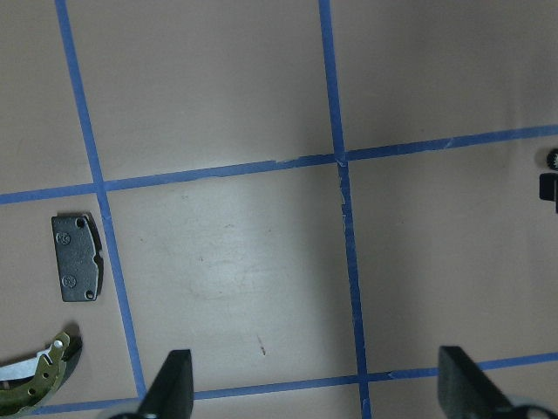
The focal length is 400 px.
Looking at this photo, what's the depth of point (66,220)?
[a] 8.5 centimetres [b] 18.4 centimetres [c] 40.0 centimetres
c
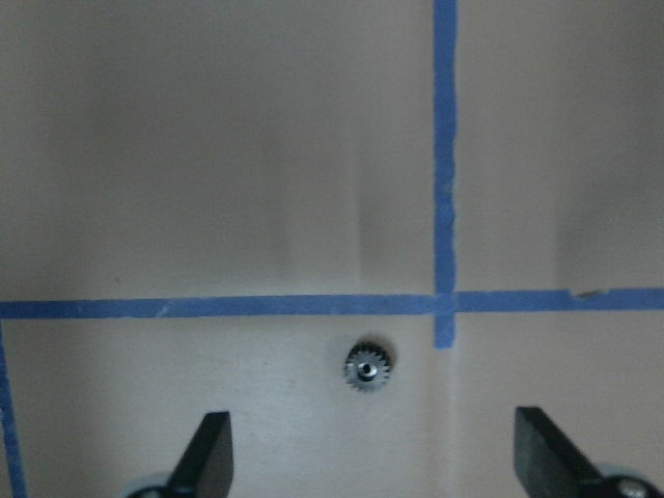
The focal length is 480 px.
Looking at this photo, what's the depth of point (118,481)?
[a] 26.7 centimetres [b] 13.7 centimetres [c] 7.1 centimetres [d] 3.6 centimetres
a
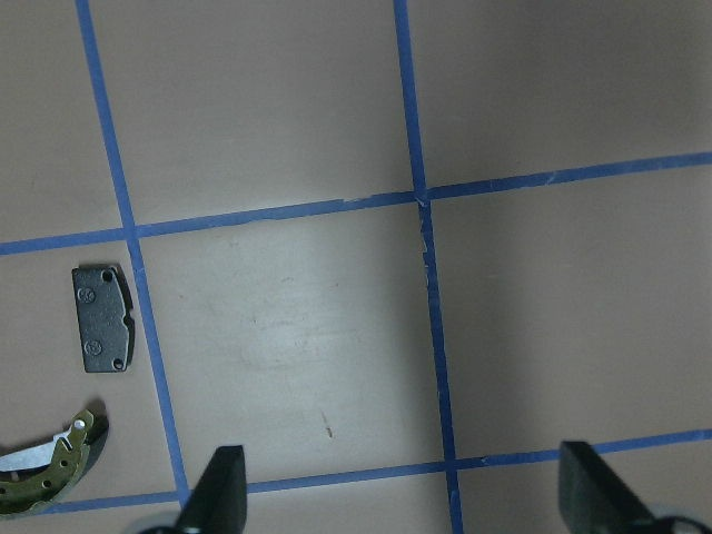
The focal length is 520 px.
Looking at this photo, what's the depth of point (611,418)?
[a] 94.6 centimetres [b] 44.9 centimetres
b
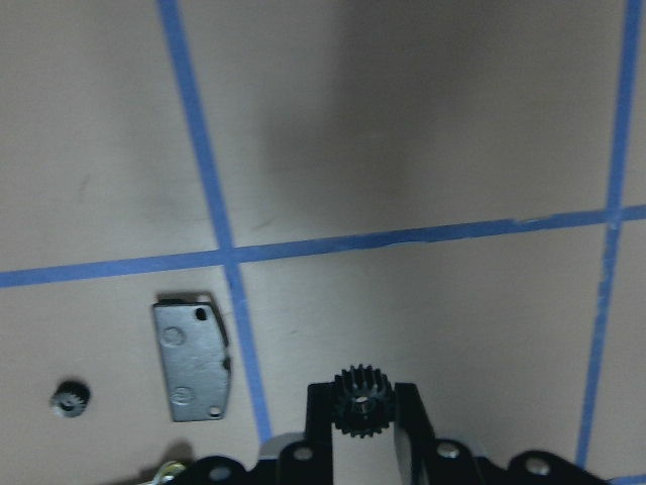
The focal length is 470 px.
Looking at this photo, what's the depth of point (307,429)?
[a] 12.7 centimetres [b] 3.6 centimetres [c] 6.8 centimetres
a
